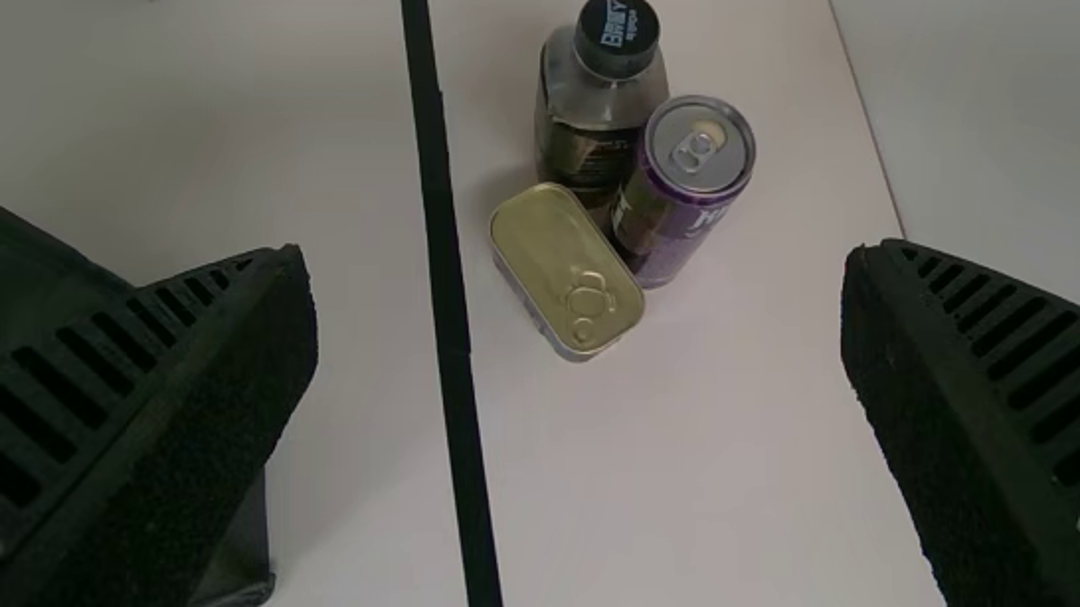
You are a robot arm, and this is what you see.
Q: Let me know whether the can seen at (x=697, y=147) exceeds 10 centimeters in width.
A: No.
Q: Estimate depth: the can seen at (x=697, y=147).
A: 36.8 centimeters.
